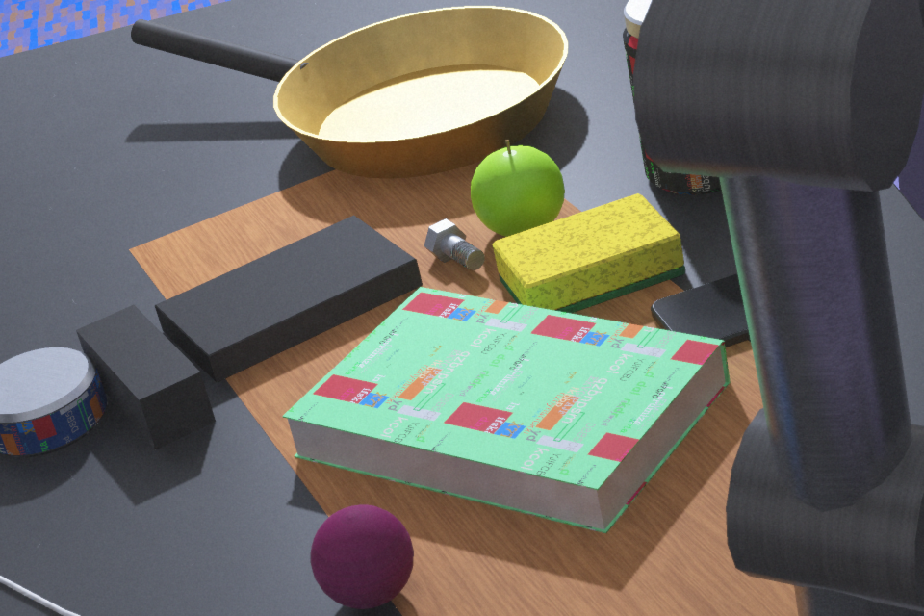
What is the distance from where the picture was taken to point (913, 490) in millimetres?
787

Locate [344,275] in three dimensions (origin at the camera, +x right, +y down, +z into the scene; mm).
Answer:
(-82, -22, 1375)

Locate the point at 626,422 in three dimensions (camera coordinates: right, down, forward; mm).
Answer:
(95, 66, 1146)

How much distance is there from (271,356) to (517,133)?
12.12 inches

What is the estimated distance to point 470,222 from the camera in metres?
1.451

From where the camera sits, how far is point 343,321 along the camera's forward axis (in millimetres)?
1364

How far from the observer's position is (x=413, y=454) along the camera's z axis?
1.173 metres

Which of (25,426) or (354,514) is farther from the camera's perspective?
(25,426)

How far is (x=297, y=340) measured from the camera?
4.429 ft

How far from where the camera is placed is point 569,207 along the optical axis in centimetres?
144.2

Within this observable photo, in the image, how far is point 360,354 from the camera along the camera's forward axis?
1265 mm

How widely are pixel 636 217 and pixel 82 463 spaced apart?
0.403 metres

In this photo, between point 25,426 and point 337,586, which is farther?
point 25,426

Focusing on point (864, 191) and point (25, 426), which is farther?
point (25, 426)

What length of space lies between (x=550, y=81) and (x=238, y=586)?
1.803ft

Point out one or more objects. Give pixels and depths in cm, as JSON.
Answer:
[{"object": "can", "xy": [48, 400], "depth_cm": 128.5}, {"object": "bolt", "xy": [452, 245], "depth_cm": 138.9}]

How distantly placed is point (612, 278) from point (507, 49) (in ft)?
1.316

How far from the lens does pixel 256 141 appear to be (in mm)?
1641
